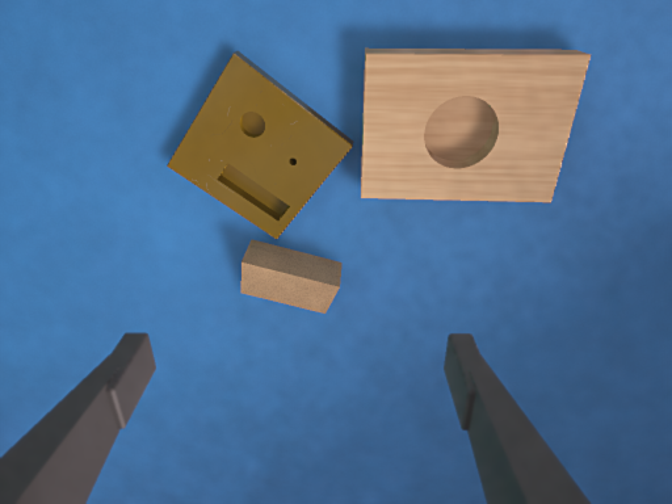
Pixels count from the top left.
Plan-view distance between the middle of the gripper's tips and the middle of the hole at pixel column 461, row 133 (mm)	65
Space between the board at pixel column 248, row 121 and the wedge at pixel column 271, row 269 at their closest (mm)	10
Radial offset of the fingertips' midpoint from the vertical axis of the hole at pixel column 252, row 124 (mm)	46
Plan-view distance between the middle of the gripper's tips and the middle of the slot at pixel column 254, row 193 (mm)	54
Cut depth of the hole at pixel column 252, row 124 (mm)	5
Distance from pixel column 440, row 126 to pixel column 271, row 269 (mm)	124
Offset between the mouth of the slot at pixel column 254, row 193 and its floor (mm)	8
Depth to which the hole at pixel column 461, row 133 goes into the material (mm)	13
